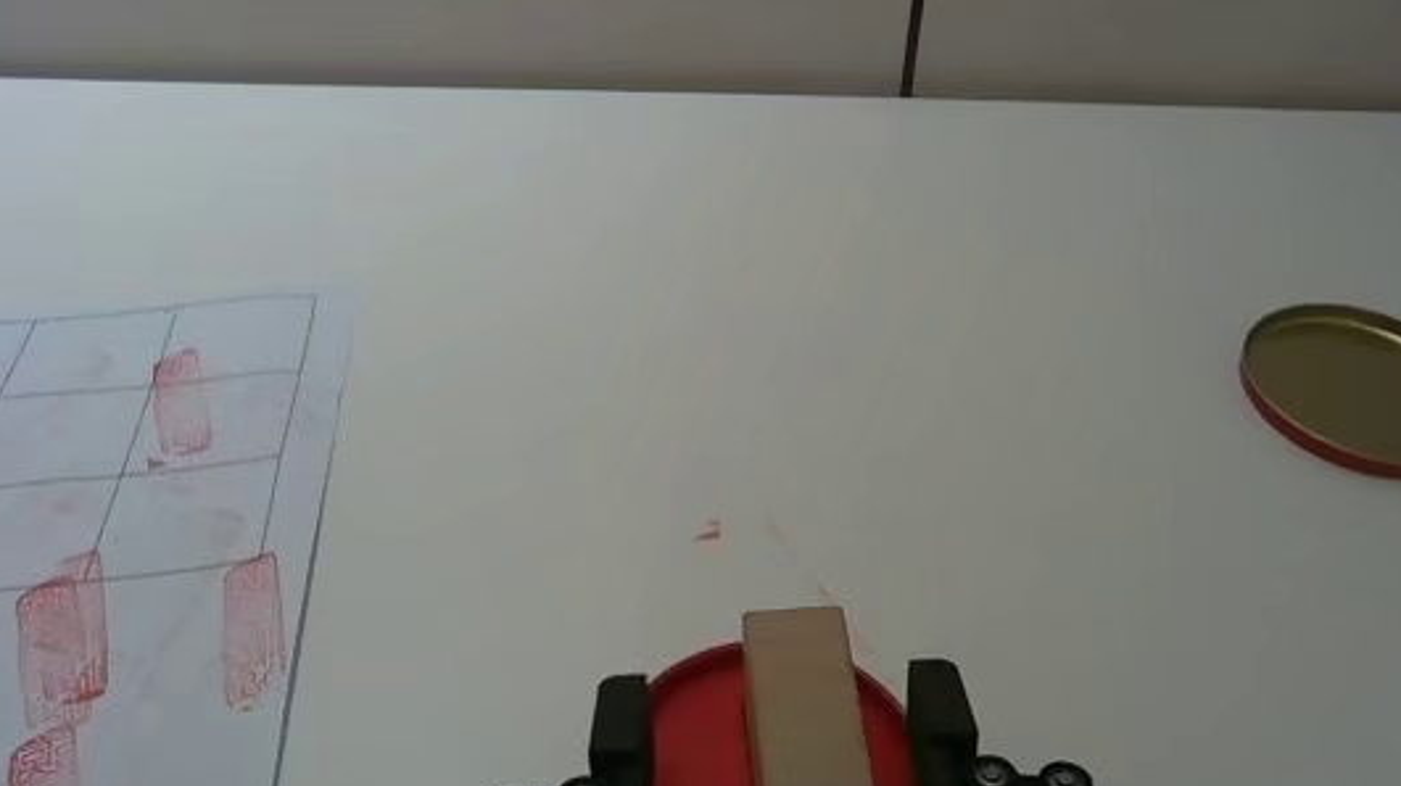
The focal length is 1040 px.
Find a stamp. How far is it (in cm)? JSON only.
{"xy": [806, 755], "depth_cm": 16.0}
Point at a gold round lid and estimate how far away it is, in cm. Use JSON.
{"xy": [1365, 386], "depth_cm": 28.0}
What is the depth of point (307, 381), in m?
0.274
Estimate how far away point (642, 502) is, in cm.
25.5
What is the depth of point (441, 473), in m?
0.258
